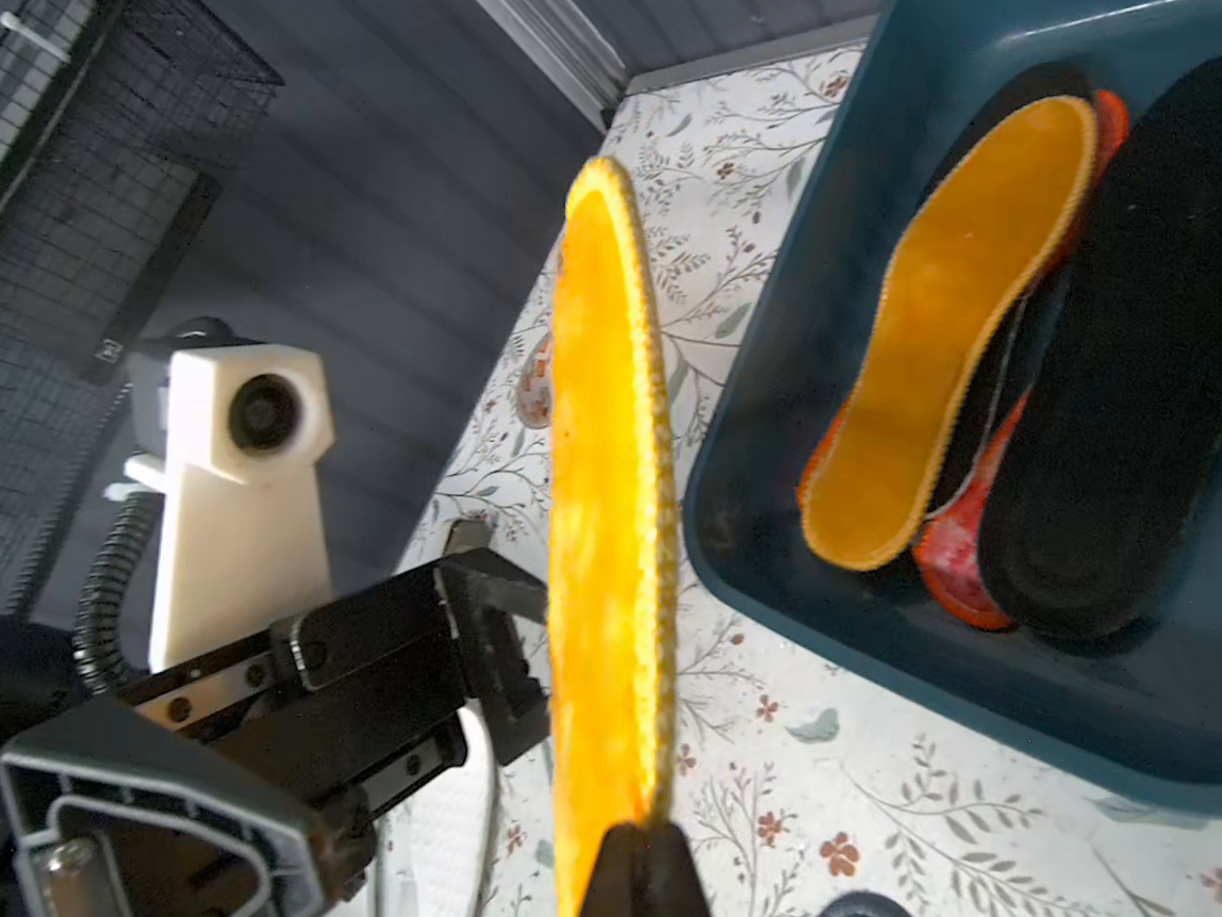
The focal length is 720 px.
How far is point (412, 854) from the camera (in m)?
0.476
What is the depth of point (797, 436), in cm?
37.7
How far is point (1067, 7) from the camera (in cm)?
36.5
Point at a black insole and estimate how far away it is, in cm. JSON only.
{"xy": [1212, 193], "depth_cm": 27.8}
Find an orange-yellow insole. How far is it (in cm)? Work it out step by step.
Pixel: (986, 233)
Endpoints: (819, 556), (1057, 96)
Span in pixels = √((1057 - 819)² + (556 - 96)²) = 518 px
Physical span ≈ 23.4 cm
Distance from the camera = focal length · physical span / span in pixels = 720 · 23.4 / 518 = 32.5 cm
